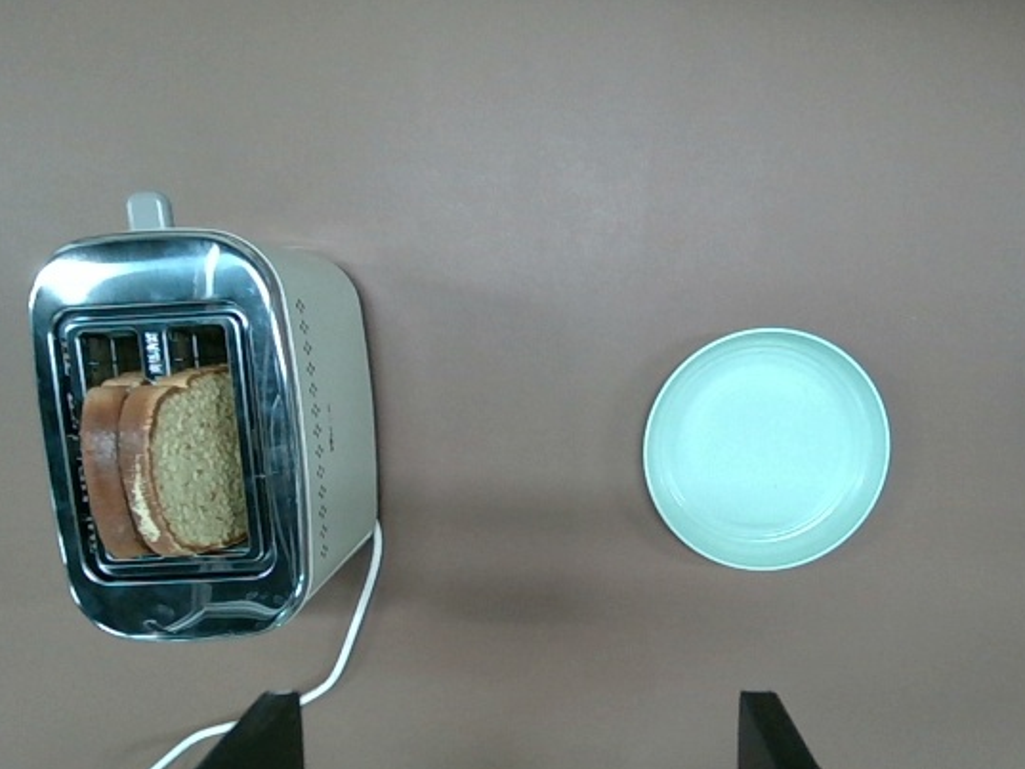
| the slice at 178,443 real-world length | 10.1 centimetres |
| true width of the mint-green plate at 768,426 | 19.9 centimetres |
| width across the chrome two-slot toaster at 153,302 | 21.0 centimetres |
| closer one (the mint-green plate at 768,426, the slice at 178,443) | The slice |
